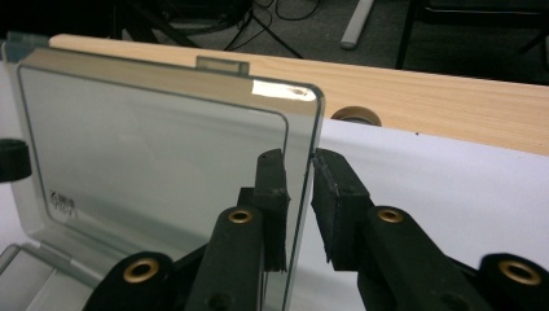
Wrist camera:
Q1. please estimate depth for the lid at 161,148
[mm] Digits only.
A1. 175

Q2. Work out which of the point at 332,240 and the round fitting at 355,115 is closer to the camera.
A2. point at 332,240

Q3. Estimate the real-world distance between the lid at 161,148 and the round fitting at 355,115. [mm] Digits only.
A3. 189

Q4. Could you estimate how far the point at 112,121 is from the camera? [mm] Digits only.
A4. 188

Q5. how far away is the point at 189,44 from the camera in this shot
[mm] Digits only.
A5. 1332

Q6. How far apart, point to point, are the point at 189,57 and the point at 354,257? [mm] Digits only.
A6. 375

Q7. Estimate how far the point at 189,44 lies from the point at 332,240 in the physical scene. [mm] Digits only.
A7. 1431

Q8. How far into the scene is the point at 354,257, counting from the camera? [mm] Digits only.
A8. 77

